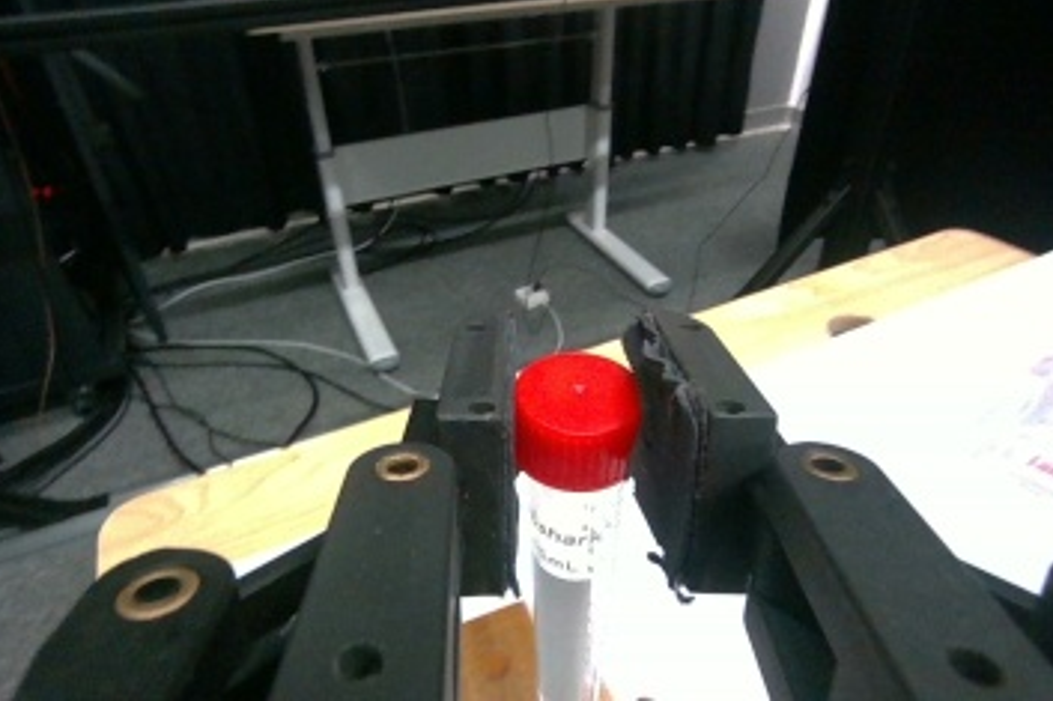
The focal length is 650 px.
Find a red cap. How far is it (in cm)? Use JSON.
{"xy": [574, 389], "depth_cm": 9.1}
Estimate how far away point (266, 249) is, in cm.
195.7
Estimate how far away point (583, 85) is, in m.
2.026
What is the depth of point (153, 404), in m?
1.411
